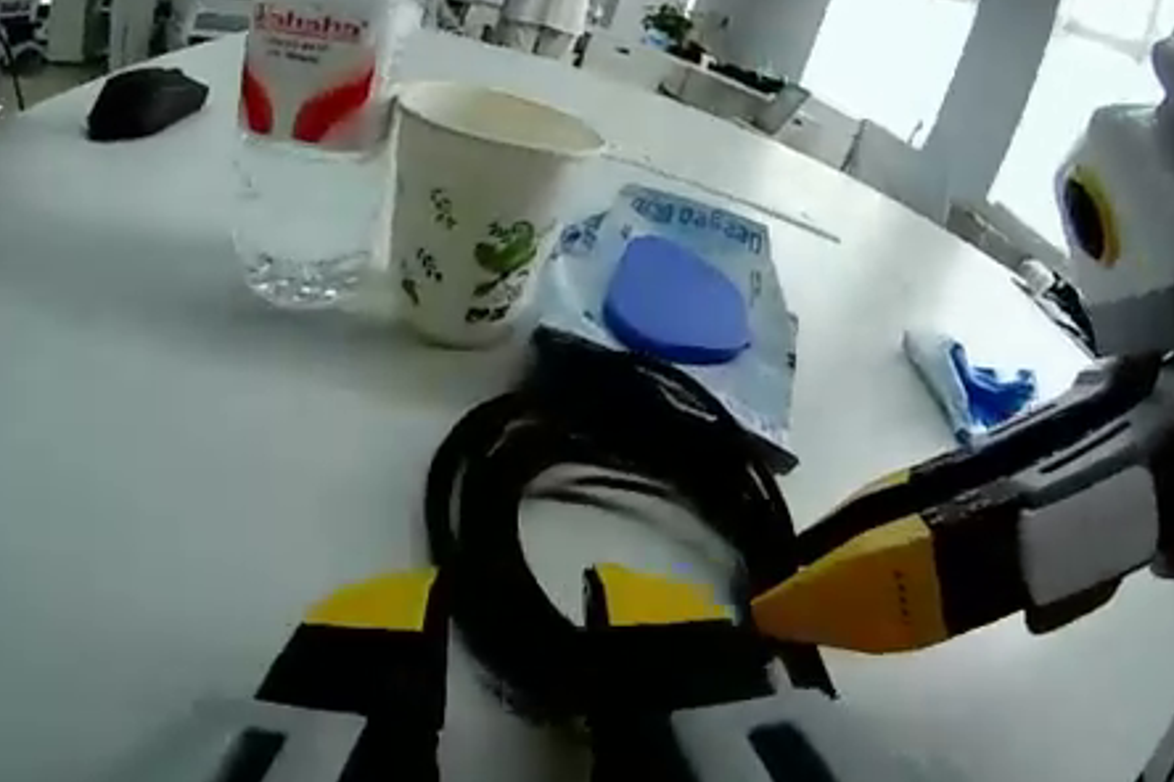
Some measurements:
Question: Estimate the paper cup's real width, not how big it looks in the image.
Answer: 2.1 in

Question: Pick the farther one: the paper cup or the blue disc.
Answer: The blue disc

